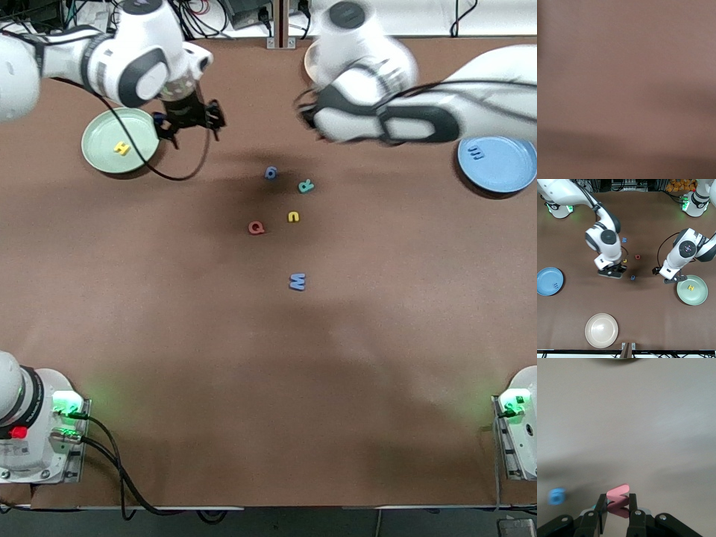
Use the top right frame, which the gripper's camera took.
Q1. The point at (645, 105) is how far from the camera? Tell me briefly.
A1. Seen from the camera, the point at (645, 105) lies at a depth of 26.8 cm.

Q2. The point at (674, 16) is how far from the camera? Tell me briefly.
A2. Seen from the camera, the point at (674, 16) lies at a depth of 25.5 cm.

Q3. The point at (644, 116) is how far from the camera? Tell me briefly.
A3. Seen from the camera, the point at (644, 116) lies at a depth of 26.9 cm.

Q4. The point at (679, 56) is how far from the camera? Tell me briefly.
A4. Seen from the camera, the point at (679, 56) lies at a depth of 26.0 cm.

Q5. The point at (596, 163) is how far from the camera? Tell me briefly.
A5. Seen from the camera, the point at (596, 163) lies at a depth of 27.8 cm.

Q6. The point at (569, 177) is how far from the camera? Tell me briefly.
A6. Seen from the camera, the point at (569, 177) lies at a depth of 28.1 cm.

